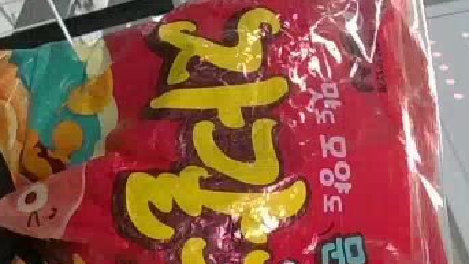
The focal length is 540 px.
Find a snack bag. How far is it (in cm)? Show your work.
Location: (253, 229)
Edge pixels: (11, 229), (439, 191)
Span in the image = √((439 − 11)² + (229 − 191)²) = 430 px
True span ≈ 13.4 cm
Depth = focal length × true span / span in the image = 540 × 13.4 / 430 = 16.8 cm
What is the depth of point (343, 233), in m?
0.153
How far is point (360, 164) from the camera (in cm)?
15.6
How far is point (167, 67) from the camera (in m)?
0.178
